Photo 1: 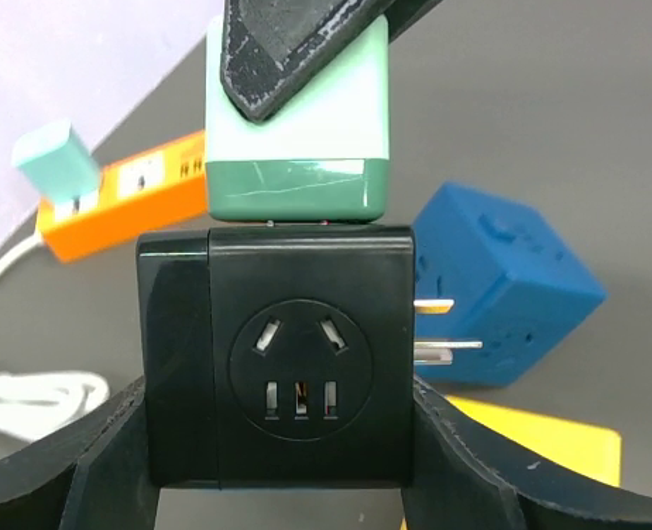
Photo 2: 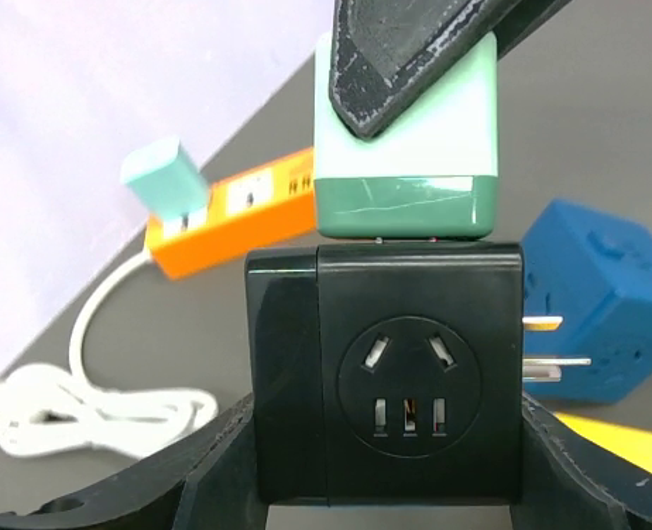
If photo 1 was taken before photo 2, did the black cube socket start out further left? yes
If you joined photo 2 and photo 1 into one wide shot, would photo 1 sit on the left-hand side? no
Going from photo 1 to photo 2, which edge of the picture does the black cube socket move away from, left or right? left
